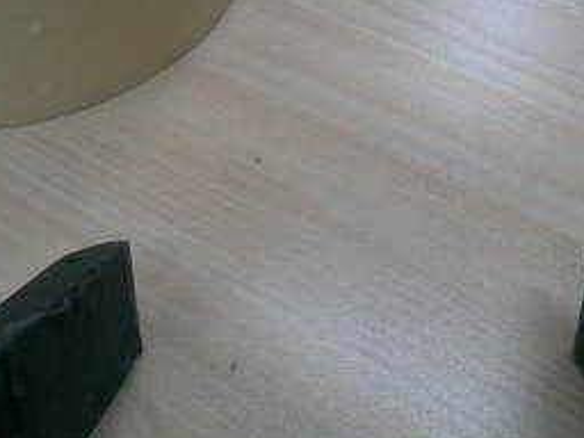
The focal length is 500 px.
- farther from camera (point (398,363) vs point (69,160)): point (69,160)
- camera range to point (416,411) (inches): 3.7
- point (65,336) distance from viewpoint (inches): 2.6
